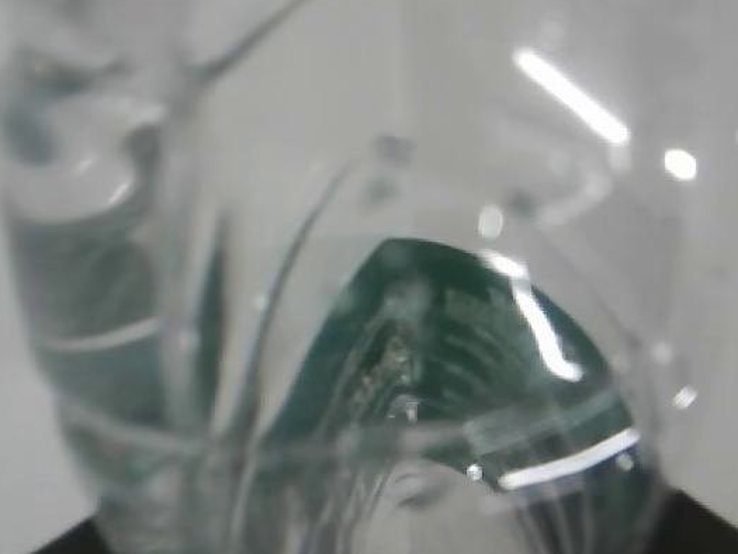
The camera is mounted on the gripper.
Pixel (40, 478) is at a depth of 12.2 in.
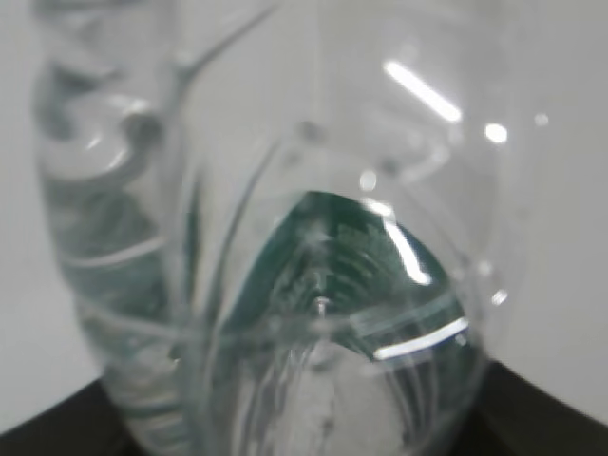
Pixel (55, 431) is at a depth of 2.5 in.
